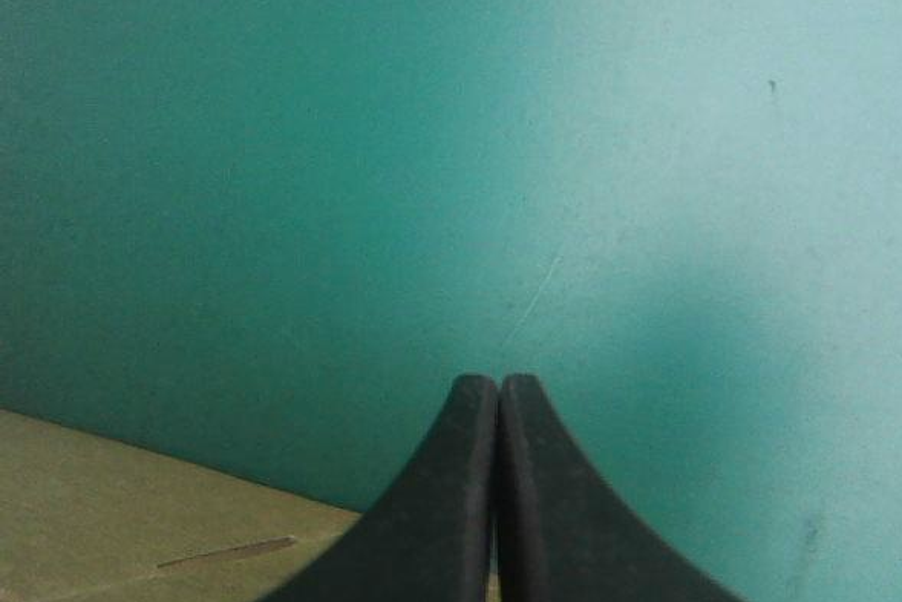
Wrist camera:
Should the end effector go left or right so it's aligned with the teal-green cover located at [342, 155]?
left

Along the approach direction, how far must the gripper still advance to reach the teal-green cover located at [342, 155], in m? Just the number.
0.186

